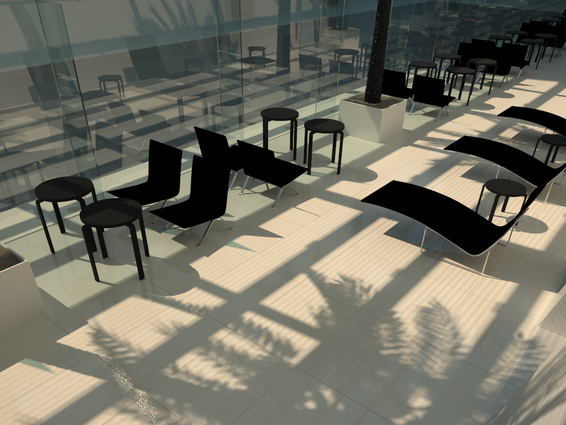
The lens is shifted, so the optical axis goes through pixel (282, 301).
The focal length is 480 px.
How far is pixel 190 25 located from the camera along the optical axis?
7.22 m

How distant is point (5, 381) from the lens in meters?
4.42

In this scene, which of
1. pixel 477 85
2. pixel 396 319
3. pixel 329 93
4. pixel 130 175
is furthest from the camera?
pixel 477 85

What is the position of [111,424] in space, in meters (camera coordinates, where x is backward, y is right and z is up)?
(-4.05, -1.44, -1.03)

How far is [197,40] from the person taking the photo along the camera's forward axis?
292 inches

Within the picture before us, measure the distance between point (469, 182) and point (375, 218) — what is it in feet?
7.40

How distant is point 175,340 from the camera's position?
4899 mm

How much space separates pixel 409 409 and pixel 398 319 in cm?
125

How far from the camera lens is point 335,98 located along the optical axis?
33.0 ft

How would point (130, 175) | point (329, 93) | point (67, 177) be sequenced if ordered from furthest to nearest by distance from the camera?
point (329, 93)
point (130, 175)
point (67, 177)

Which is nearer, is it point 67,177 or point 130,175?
point 67,177

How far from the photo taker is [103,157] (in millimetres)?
6957

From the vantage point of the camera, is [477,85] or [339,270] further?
[477,85]

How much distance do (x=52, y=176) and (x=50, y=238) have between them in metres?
1.01

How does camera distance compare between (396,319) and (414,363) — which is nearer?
(414,363)

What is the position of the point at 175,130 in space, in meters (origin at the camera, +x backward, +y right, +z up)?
(-7.76, -1.73, 2.77)

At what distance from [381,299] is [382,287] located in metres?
0.24

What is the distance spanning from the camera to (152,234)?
21.7 feet

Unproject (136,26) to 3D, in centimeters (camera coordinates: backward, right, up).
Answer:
(-656, -199, 376)

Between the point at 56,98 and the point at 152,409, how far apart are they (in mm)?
4362

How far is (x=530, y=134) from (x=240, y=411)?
9449mm

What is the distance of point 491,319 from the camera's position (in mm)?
5274

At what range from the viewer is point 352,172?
27.8 feet
